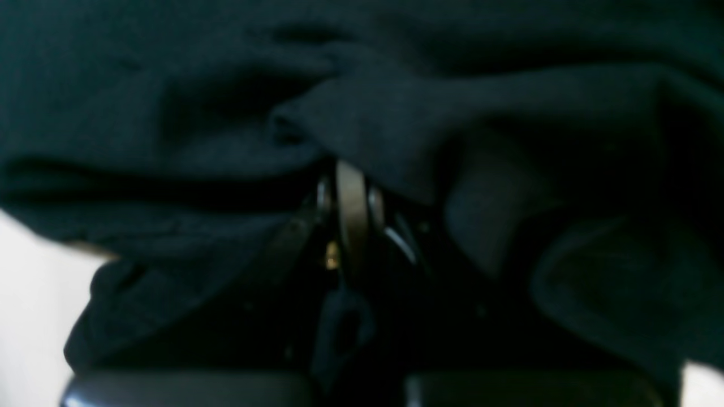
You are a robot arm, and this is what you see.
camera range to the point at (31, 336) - 17.5 centimetres
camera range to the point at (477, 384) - 3.9 centimetres
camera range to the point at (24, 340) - 17.5 centimetres
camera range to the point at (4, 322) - 17.5 centimetres
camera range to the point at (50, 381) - 17.8 centimetres
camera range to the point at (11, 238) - 17.2 centimetres
